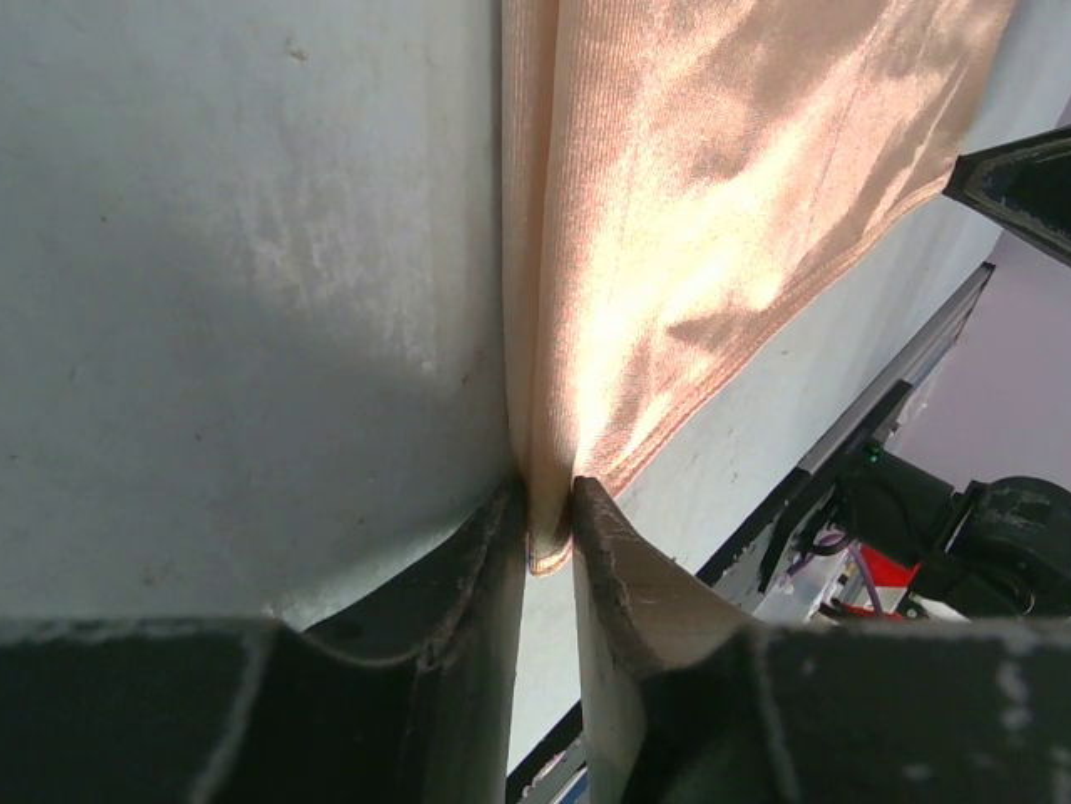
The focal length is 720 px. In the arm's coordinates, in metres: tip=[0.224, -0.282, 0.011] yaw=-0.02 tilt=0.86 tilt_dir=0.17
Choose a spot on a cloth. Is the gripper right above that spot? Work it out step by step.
Cloth: pixel (730, 133)
Going straight down, the gripper lands at: (536, 491)
Gap right in the picture ≈ 0.058 m
Gap up in the picture ≈ 0.057 m
Picture right, in the arm's axes = (cos(yaw), sin(yaw)) = (cos(-0.02), sin(-0.02)) = (1.000, -0.020)
Picture up, in the arm's axes = (-sin(yaw), cos(yaw)) = (0.020, 1.000)
Move = gap right × picture right + gap up × picture up = 0.058 × (1.000, -0.020) + 0.057 × (0.020, 1.000) = (0.059, 0.056) m
Goal = tip + move = (0.224, -0.282) + (0.059, 0.056) = (0.283, -0.226) m
Length of the move = √(0.059² + 0.056²) = 0.081 m
Lined up (within 0.02 m)? 0.081 ≥ 0.02, so no
